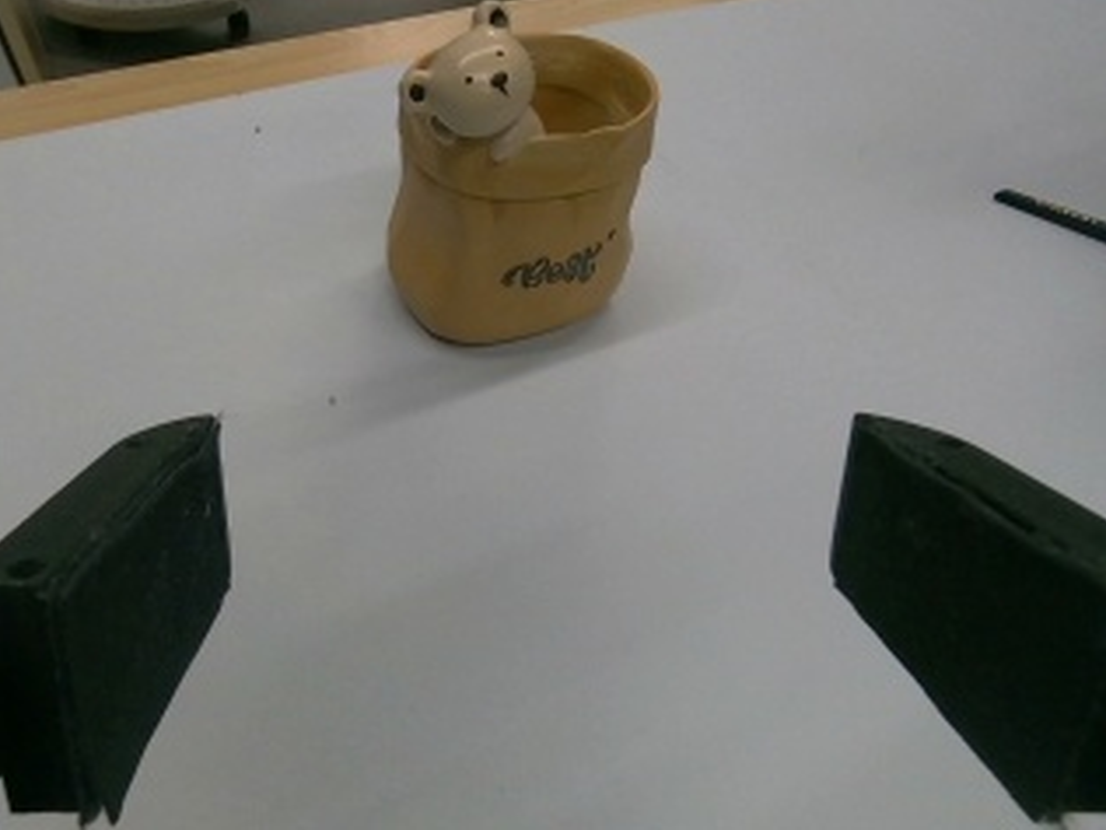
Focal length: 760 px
**What would a ruler say the cup at 523,190 is, lengthwise? Round it.**
10 centimetres.

**Would you mind estimating how wide the cup at 523,190 is? Round it.**
7 centimetres.

**Need to know the nearer one: the pencil at 1093,232 or the cup at 523,190.**
The cup.

